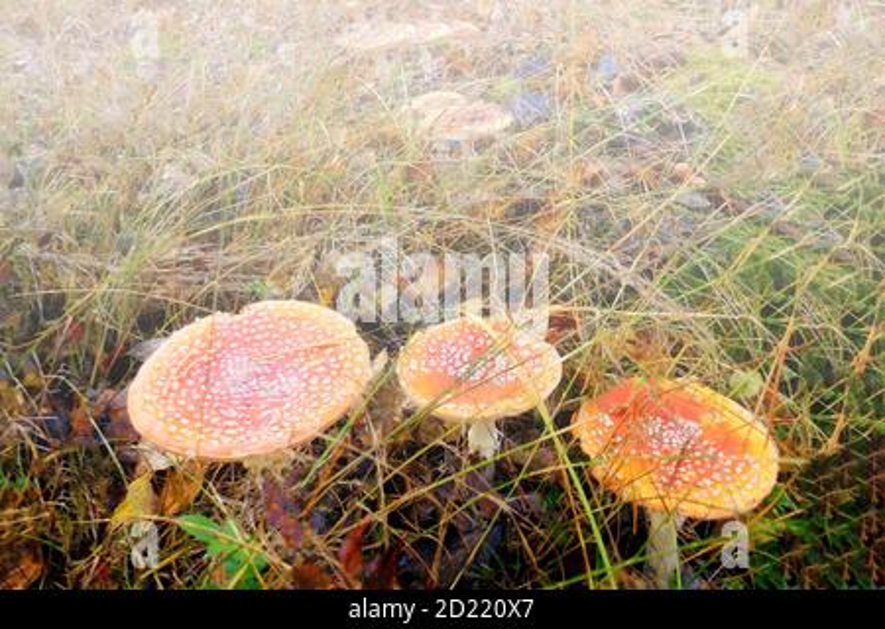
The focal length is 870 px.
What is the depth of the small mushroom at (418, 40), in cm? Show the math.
Endpoints: (335, 44), (477, 27)
Actual span ≈ 16.3 cm
Span in pixels = √((477 − 335)² + (44 − 27)²) = 143 px
Distance = focal length × actual span ÷ span in pixels = 870 × 16.3 ÷ 143 = 99.2 cm
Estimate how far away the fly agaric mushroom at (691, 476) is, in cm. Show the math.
Endpoints: (581, 404), (678, 583)
Actual span ≈ 11.8 cm
Span in pixels = √((678 − 581)² + (583 − 404)²) = 204 px
Distance = focal length × actual span ÷ span in pixels = 870 × 11.8 ÷ 204 = 50.3 cm
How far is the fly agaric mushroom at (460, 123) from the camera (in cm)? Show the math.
Endpoints: (419, 129), (510, 114)
Actual span ≈ 8.8 cm
Span in pixels = √((510 − 419)² + (129 − 114)²) = 92 px
Distance = focal length × actual span ÷ span in pixels = 870 × 8.8 ÷ 92 = 83.2 cm
